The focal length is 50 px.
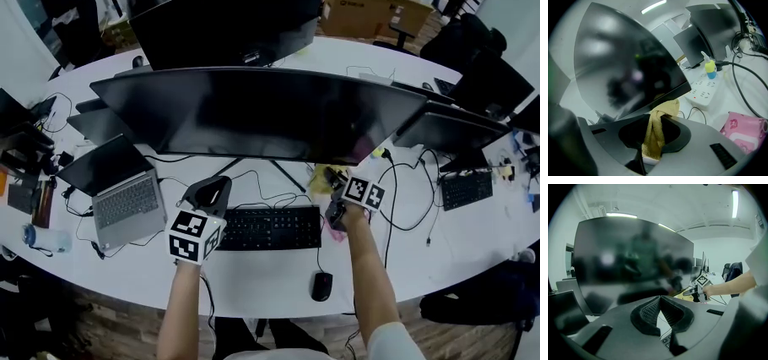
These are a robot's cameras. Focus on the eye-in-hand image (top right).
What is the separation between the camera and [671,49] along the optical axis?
189.9 cm

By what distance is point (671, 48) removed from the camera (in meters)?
1.878
